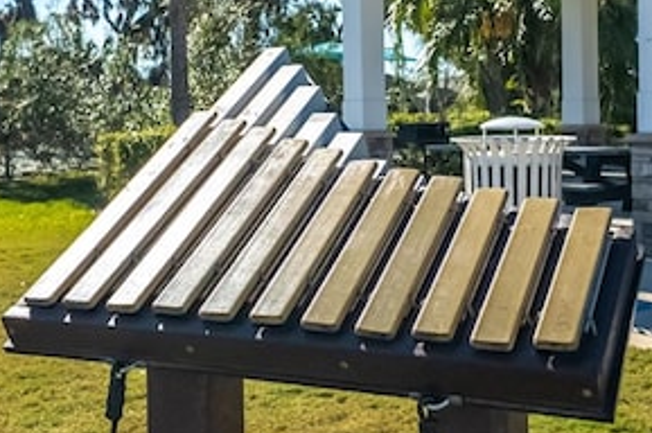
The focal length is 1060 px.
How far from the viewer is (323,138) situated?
2.16 meters

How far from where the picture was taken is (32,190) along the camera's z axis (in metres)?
15.8

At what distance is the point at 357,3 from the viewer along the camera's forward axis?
9.96 meters

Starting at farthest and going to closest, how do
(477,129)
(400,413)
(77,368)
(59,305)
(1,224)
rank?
(477,129) > (1,224) > (77,368) > (400,413) > (59,305)

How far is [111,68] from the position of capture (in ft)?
57.2

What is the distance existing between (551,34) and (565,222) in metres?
15.8

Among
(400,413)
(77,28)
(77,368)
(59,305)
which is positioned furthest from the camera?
(77,28)

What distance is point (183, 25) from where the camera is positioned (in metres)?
14.5

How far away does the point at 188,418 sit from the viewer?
196cm

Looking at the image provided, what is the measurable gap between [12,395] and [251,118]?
2725mm

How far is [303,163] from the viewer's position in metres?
2.06

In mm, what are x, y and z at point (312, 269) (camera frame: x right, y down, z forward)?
(-22, 86, 1751)

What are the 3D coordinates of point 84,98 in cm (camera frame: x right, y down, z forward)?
(-387, -190, 1691)

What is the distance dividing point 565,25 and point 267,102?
10.4 m

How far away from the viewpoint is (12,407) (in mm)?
4399

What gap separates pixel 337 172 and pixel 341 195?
0.11 m

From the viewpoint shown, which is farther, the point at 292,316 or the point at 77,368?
the point at 77,368

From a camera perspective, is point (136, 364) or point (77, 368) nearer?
point (136, 364)

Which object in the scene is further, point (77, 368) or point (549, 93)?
point (549, 93)

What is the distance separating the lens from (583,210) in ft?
5.66

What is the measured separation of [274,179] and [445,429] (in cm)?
56

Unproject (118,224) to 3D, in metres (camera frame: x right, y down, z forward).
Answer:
(-0.40, 0.01, 2.05)

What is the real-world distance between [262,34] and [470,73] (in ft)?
12.4
